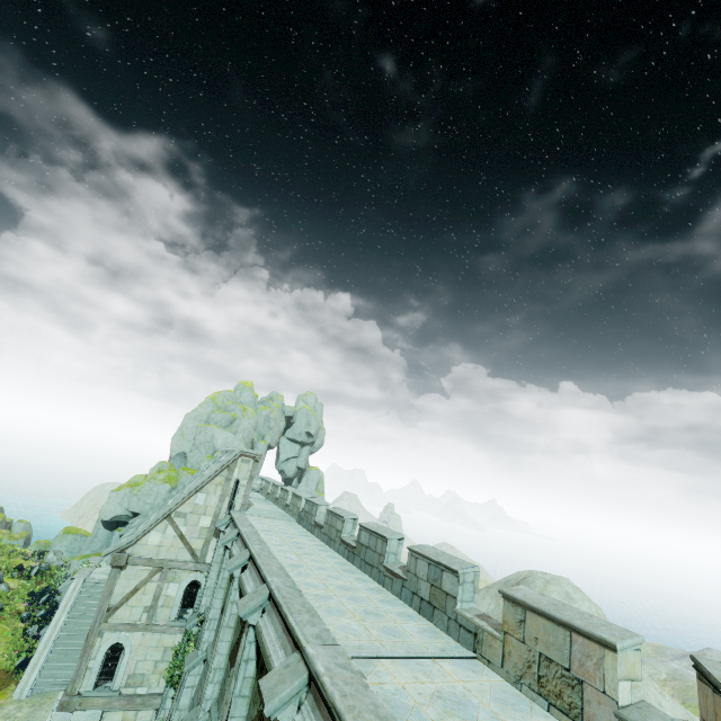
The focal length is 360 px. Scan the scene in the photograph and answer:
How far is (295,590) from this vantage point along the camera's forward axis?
350 inches

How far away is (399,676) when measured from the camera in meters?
6.19

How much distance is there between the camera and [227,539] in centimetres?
1554

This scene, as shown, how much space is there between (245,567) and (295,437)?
136 ft

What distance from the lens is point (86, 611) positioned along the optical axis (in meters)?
21.9

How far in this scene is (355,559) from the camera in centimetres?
1325

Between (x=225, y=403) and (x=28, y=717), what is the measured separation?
25278 millimetres

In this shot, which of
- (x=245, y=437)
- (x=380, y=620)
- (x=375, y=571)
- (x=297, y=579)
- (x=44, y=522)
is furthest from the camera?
(x=44, y=522)

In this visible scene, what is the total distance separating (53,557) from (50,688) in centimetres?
1672

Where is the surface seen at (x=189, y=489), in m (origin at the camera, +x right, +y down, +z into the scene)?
(-9.05, 6.84, 19.12)

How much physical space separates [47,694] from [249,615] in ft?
62.9

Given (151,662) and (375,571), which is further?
(151,662)

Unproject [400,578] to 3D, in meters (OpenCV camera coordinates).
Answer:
(1.17, 6.37, 10.54)

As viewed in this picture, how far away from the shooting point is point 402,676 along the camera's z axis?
20.4 feet

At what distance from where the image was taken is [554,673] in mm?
6074

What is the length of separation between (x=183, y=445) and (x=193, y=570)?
19.7m

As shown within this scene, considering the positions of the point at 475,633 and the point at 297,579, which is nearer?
the point at 475,633

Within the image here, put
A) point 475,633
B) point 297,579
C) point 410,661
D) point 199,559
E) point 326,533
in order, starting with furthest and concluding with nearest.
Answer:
1. point 199,559
2. point 326,533
3. point 297,579
4. point 475,633
5. point 410,661

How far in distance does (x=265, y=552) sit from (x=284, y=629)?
14.9 feet

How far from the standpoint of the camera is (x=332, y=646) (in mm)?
6445

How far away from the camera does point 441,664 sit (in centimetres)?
695

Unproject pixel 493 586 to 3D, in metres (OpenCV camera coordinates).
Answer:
(15.63, 26.45, 42.22)

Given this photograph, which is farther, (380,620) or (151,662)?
(151,662)
